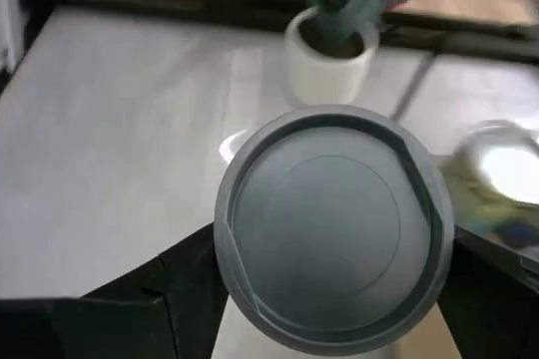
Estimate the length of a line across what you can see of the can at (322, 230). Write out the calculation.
Physical span: about 6.5 cm
Edge pixels: (214, 230), (453, 230)
Span in the image = 453 - 214 = 239 px
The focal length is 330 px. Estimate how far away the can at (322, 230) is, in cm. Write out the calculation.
Depth = focal length * physical span / span in the image = 330 * 6.5 / 239 = 9.0 cm
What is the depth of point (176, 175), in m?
0.34
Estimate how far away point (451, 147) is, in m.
0.41
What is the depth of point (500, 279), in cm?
6.9
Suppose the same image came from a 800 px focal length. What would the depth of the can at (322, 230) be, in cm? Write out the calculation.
Depth = focal length * physical span / span in the image = 800 * 6.5 / 239 = 21.8 cm
